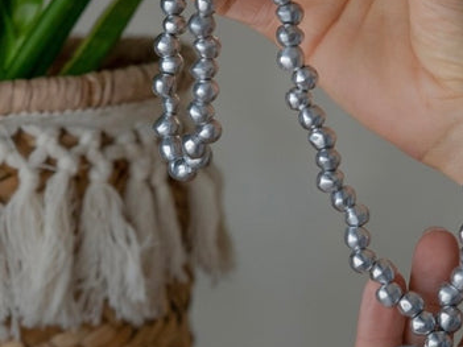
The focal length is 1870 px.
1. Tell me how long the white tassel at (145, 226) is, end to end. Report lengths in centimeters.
Roughly 7.9 cm at its longest.
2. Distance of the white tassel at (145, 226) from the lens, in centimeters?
Roughly 80.4 cm from the viewpoint.
